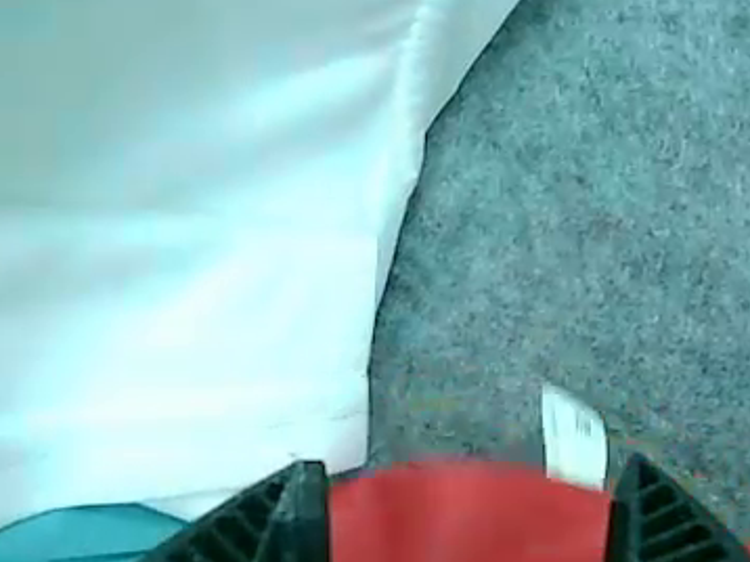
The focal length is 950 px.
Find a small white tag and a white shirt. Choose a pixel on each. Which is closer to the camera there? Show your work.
Small white tag: pixel (570, 426), depth ~ 19.6 cm
White shirt: pixel (78, 107), depth ~ 13.8 cm
Comparison: 13.8 < 19.6
Answer: white shirt
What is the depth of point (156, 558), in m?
0.107
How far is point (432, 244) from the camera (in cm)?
19.4
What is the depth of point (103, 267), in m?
0.146
